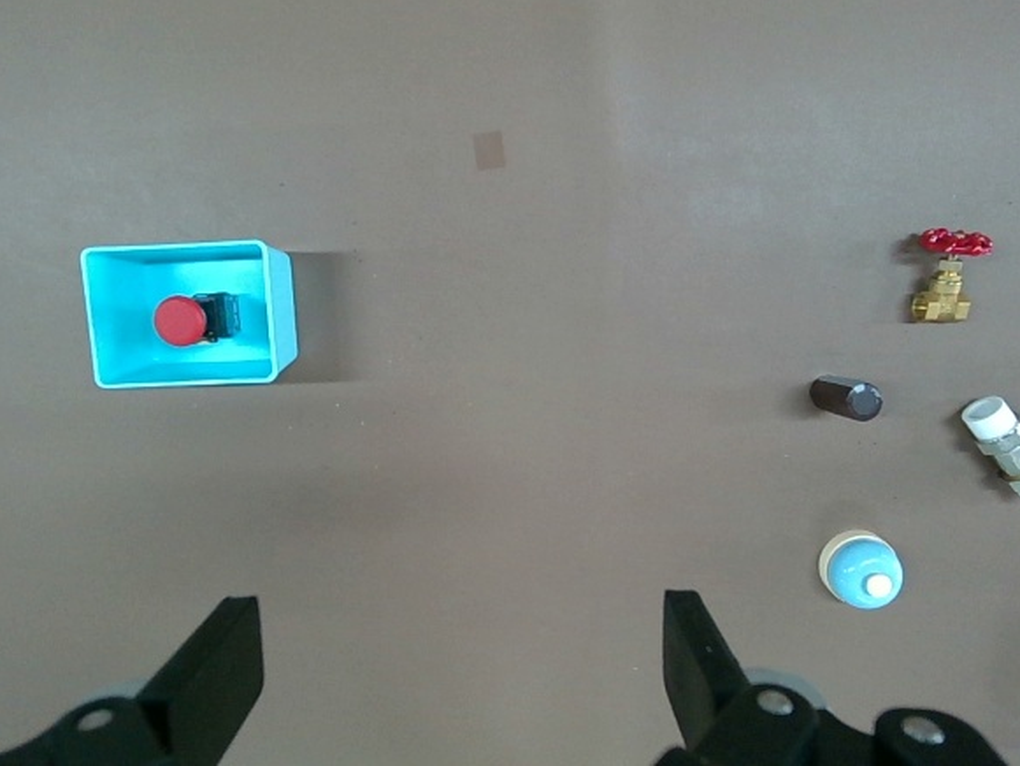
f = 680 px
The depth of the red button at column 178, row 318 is 50.7 cm.
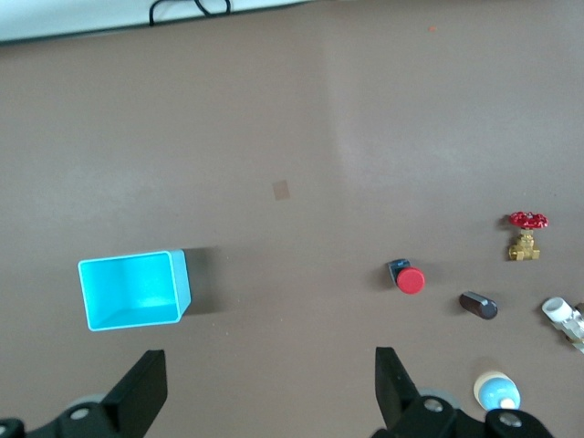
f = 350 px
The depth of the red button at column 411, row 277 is 49.4 cm.
